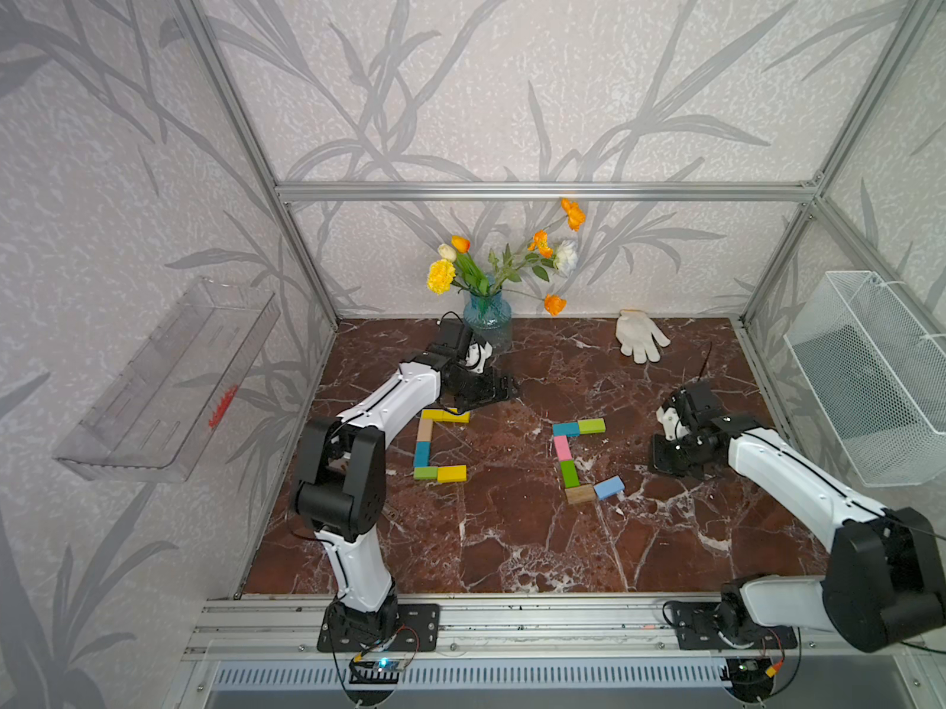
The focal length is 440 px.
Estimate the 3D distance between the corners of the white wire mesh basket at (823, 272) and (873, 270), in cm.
9.7
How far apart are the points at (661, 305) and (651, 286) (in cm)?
8.8
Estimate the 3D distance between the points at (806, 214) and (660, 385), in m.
0.51
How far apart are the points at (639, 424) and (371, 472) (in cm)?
69.0
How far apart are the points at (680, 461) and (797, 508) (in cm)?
23.9
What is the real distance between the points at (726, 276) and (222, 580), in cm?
133.9
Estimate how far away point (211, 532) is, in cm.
80.1
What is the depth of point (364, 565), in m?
0.58
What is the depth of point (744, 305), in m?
1.25
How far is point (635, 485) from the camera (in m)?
0.92
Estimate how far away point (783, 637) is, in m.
0.74
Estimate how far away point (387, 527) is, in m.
0.87
